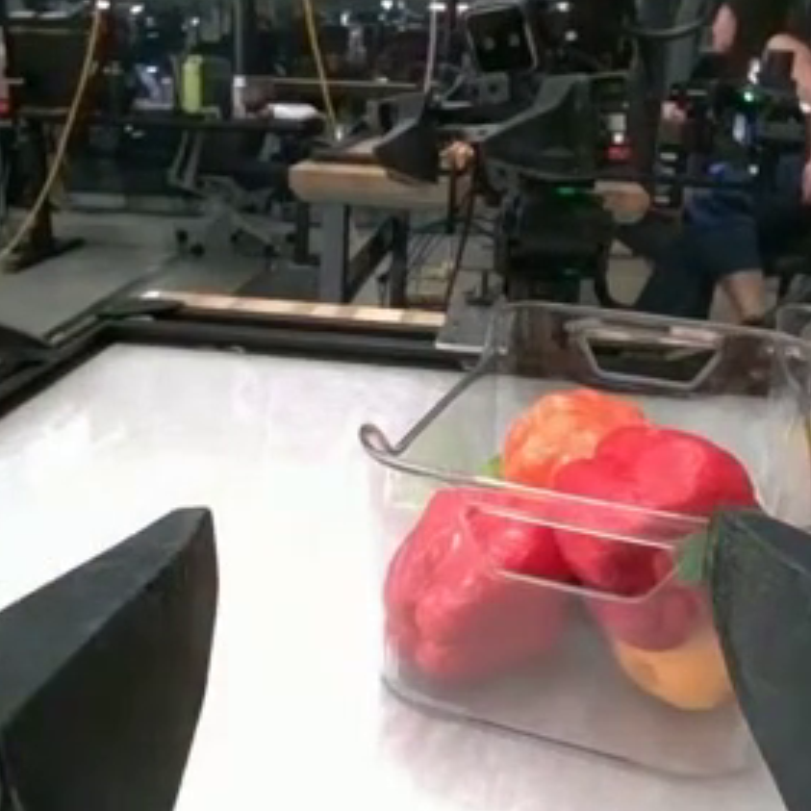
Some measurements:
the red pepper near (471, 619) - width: 6.6cm
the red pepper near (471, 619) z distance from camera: 33.6cm
